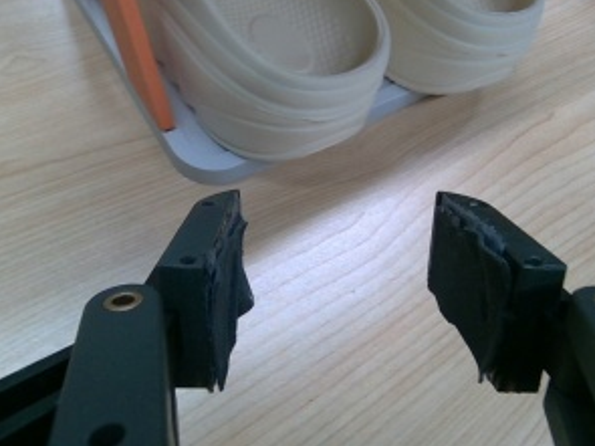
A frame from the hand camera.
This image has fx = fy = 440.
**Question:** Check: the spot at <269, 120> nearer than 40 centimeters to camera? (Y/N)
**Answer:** Y

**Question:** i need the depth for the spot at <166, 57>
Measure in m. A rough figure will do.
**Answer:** I'd say 0.20 meters.

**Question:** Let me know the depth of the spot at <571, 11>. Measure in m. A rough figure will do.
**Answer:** Its depth is about 0.34 meters.

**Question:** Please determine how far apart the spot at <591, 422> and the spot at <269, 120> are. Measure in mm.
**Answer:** Roughly 141 millimeters.

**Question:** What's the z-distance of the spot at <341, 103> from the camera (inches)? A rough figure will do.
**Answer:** 7 inches.

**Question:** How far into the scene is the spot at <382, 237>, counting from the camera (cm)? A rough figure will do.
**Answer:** 21 centimeters.

